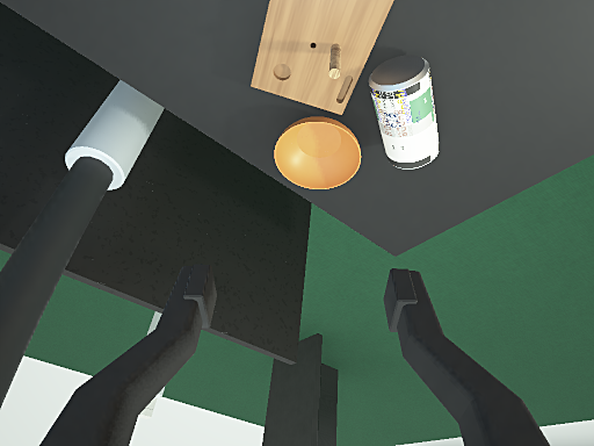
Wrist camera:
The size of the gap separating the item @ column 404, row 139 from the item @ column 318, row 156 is 3 centimetres.
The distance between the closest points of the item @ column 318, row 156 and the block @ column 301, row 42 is 1 centimetre.
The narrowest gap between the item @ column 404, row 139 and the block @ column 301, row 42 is 1 centimetre.
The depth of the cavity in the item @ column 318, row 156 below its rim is 4 centimetres.
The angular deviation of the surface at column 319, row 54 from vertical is 89°.
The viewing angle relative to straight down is 50°.
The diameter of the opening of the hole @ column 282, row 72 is 2 centimetres.
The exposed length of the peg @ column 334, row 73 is 5 centimetres.
